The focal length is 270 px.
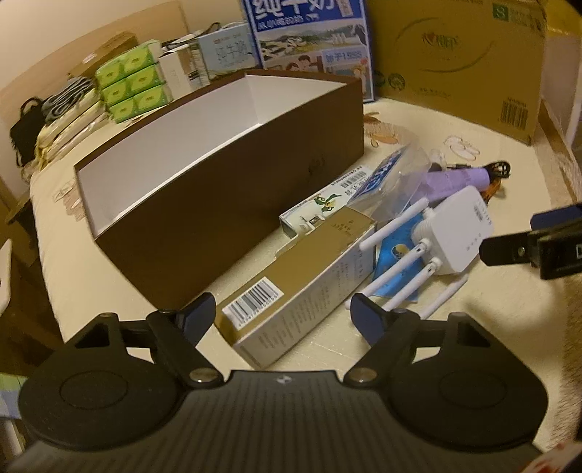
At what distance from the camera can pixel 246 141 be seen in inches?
8.79

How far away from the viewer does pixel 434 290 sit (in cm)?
21.8

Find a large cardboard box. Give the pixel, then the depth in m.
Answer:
(462,58), 0.335 m

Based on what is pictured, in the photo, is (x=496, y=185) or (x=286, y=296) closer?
(x=286, y=296)

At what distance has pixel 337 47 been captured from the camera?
423mm

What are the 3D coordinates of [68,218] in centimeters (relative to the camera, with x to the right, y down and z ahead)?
(-45.8, -2.8, 44.5)

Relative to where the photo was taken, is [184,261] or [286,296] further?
[184,261]

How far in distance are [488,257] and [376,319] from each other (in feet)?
0.33

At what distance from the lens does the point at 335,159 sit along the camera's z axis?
0.33 metres

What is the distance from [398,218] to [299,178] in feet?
0.41

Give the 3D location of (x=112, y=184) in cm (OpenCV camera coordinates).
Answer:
(-26.8, -7.3, 36.2)

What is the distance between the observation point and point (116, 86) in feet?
2.50

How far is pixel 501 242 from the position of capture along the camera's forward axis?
0.12 m

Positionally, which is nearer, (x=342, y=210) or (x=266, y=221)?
(x=342, y=210)

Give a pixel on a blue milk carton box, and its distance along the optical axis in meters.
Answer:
(309,44), 0.412 meters

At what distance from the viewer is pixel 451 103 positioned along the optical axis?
41.8 cm

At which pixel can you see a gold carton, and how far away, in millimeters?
(295, 280), 186 millimeters

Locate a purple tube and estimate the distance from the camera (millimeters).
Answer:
(455, 182), 252 millimeters

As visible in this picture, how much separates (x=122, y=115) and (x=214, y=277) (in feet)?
3.08

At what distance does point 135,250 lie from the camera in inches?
7.48

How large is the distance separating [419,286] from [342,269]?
0.09 m
